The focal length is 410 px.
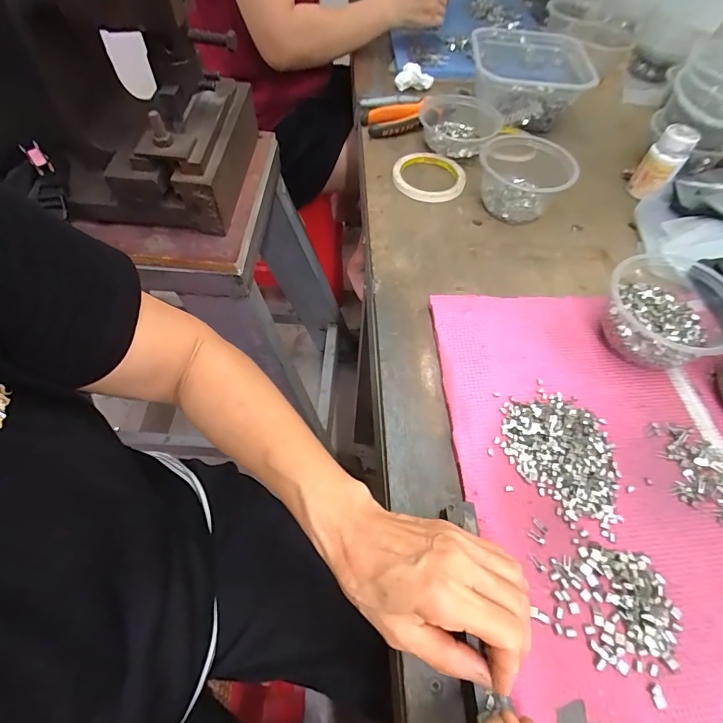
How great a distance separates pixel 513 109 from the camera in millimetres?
623

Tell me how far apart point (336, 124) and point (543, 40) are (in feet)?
1.25

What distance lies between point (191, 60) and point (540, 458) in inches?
22.21

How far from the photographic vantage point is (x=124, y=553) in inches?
10.68

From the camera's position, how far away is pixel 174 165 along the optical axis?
0.48 metres

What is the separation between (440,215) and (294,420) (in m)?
0.34

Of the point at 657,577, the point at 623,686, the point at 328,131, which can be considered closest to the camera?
the point at 623,686

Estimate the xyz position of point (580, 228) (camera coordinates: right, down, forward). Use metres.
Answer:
(0.276, -0.168, 0.520)

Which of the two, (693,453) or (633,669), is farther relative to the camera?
(693,453)

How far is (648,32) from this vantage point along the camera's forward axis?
0.69m

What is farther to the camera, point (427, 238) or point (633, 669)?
point (427, 238)

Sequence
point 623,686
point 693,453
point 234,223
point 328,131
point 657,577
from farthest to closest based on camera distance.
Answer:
point 328,131
point 234,223
point 693,453
point 657,577
point 623,686

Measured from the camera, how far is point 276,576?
16.77 inches

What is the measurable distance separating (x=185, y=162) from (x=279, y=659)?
537mm

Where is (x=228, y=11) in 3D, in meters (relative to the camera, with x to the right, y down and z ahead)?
(-0.218, -0.574, 0.675)

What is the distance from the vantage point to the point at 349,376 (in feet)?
3.91

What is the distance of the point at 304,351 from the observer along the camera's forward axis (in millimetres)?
1263

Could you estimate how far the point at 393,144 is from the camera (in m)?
0.60

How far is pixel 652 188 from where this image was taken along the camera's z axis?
0.54 meters

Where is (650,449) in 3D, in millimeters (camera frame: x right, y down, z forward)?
(251, 76, 357)

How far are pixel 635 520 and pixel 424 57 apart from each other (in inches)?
29.92

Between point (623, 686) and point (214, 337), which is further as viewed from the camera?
point (214, 337)

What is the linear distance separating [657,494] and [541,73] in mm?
683
